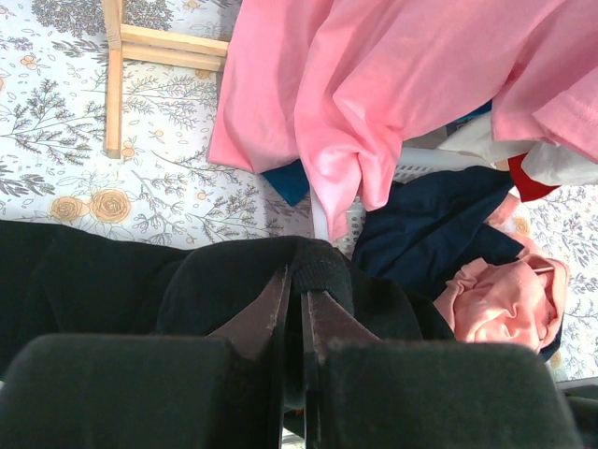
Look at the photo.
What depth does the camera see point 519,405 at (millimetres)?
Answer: 31mm
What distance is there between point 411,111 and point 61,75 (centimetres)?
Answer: 38.4cm
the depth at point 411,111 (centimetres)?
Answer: 34.9cm
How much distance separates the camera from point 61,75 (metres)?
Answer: 0.402m
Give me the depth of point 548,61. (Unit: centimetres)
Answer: 25.9cm
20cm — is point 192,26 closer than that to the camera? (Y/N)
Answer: N
